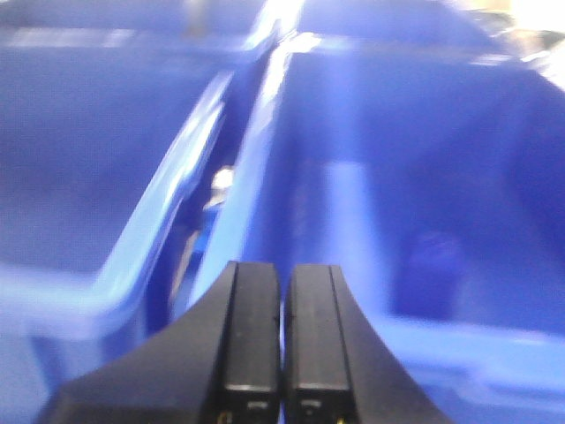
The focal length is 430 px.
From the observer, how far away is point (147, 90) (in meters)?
0.483

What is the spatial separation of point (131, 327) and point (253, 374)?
0.518 ft

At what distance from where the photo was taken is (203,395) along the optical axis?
63mm

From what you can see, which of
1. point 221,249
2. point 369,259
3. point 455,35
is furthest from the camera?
point 455,35

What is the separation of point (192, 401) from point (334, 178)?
555mm

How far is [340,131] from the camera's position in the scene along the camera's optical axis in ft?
2.010

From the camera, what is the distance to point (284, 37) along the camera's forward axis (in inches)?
23.07

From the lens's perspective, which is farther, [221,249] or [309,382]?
[221,249]

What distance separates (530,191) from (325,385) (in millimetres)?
565

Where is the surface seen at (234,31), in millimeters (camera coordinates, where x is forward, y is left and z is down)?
(777, 67, -285)

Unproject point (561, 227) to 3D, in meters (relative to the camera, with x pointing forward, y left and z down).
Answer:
(0.479, -0.315, 0.039)

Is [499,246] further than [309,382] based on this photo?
Yes

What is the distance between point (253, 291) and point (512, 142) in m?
0.593

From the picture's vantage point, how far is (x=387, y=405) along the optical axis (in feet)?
0.220

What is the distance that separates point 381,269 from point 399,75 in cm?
26.2

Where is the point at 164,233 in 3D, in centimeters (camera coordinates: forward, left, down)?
(24.4, 6.0, 2.3)

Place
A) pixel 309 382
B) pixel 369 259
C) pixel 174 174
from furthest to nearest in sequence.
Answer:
pixel 369 259, pixel 174 174, pixel 309 382

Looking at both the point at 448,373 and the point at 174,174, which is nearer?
the point at 448,373

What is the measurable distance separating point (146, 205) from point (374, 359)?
196mm

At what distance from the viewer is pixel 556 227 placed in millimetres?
486

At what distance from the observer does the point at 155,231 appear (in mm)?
234

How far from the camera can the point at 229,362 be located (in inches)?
3.27

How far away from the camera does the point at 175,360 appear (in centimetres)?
7.3
